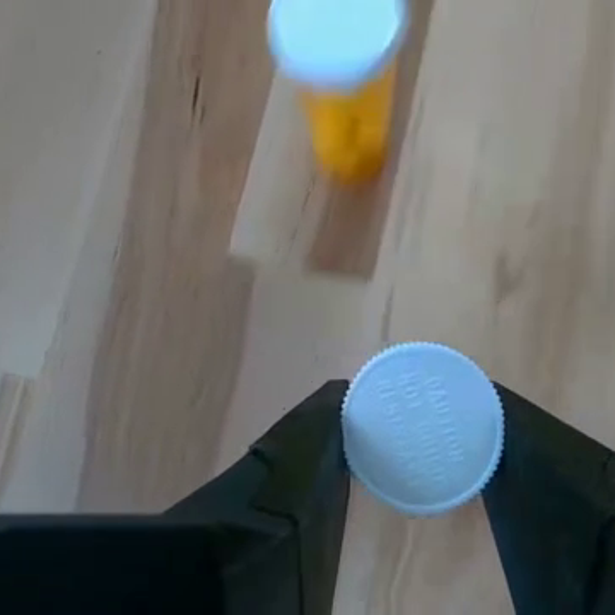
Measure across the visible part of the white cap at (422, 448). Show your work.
Real span ≈ 2.7 cm
Edges: (422, 344), (422, 515)
Span in pixels = 515 − 344 = 171 px
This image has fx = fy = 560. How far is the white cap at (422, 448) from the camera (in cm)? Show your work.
Distance from the camera = focal length × real span / span in pixels = 560 × 2.7 / 171 = 8.8 cm
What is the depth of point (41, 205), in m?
0.169
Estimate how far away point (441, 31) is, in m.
0.174
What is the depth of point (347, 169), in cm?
16.3
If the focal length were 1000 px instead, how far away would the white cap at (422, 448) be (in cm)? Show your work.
Distance from the camera = focal length × real span / span in pixels = 1000 × 2.7 / 171 = 15.8 cm
